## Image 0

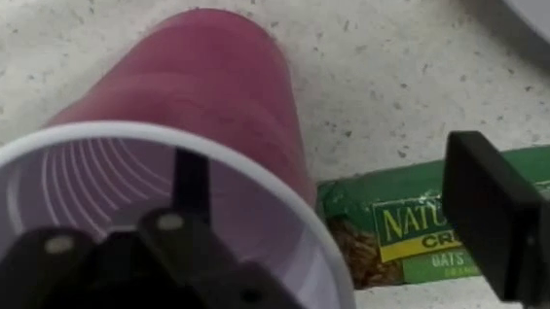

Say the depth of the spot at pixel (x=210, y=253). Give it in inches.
4.5 inches
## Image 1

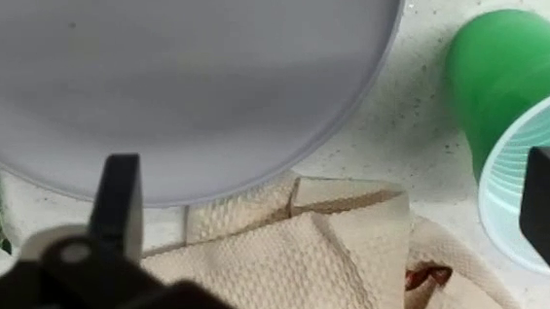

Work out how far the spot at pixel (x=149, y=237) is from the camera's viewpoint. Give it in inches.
17.0 inches
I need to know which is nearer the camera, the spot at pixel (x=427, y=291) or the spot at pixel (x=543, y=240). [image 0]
the spot at pixel (x=543, y=240)
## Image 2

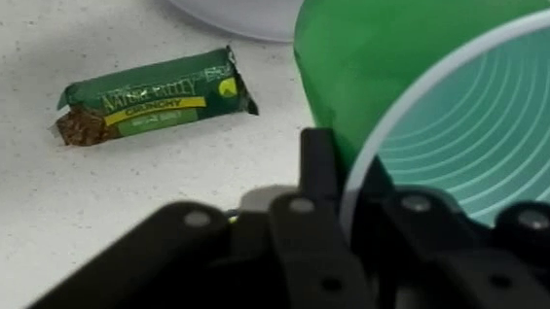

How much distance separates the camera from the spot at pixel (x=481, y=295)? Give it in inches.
3.9 inches
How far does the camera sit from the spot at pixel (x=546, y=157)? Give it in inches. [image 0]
10.1 inches
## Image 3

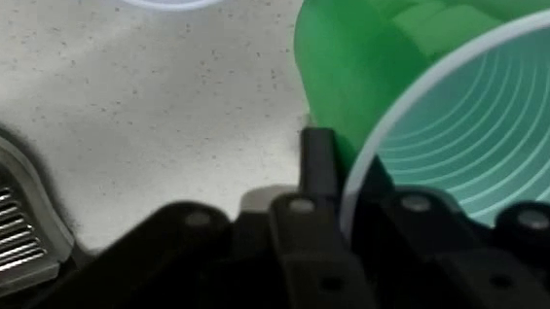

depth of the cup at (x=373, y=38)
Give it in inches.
6.5 inches
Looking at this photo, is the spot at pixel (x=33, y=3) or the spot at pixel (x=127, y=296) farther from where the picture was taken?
the spot at pixel (x=33, y=3)
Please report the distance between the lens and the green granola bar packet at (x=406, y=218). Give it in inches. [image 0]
10.2 inches
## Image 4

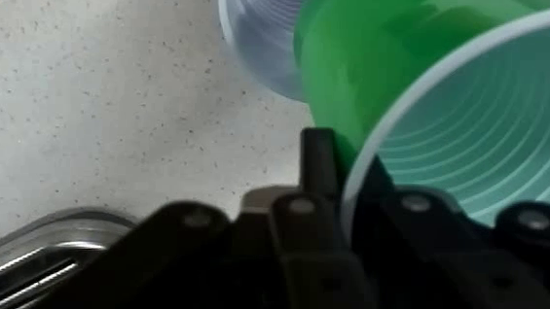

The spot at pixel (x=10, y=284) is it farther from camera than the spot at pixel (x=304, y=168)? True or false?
true
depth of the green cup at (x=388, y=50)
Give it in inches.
6.1 inches
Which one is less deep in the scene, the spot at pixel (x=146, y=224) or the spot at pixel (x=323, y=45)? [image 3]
the spot at pixel (x=146, y=224)
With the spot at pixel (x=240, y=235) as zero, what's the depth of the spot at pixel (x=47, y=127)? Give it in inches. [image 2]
13.5 inches
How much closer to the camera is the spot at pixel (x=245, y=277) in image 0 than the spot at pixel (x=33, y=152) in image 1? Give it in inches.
11.4 inches
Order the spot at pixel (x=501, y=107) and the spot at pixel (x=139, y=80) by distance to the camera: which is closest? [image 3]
the spot at pixel (x=501, y=107)
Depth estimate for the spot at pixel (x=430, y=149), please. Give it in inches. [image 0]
10.3 inches
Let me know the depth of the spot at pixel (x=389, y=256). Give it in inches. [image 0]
10.4 inches
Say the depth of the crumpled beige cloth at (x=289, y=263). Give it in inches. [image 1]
16.5 inches
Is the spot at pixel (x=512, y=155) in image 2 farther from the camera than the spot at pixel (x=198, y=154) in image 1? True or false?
false
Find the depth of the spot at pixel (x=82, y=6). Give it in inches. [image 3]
16.6 inches
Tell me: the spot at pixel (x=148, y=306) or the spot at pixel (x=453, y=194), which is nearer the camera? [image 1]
the spot at pixel (x=148, y=306)
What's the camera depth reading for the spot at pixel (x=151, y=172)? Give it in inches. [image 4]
18.1 inches
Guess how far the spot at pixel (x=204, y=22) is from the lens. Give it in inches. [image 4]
16.1 inches
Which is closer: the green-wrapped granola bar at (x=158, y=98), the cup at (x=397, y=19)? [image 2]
the cup
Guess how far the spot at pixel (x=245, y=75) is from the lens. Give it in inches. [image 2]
18.4 inches
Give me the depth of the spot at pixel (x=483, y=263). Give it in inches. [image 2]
4.2 inches
